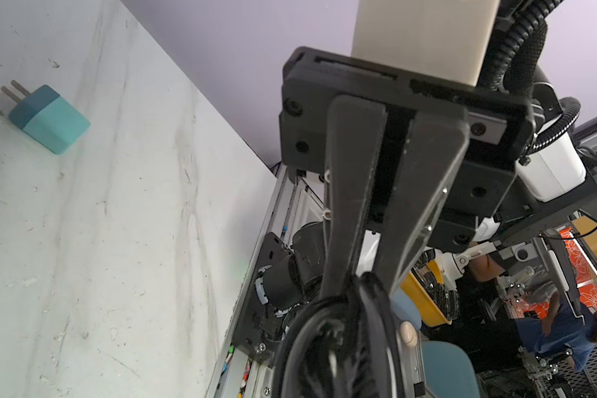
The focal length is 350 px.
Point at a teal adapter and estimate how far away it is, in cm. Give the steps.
Location: (42, 115)
Opposite edges: (24, 131), (57, 93)
Size in pixels = sqrt((57 - 24)^2 + (131 - 93)^2) = 50 px
True size: about 4.4 cm
Distance from the camera = focal length * true size / size in pixels = 350 * 4.4 / 50 = 30.8 cm
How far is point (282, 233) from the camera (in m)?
0.614
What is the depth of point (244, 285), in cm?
48.0
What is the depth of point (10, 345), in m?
0.252
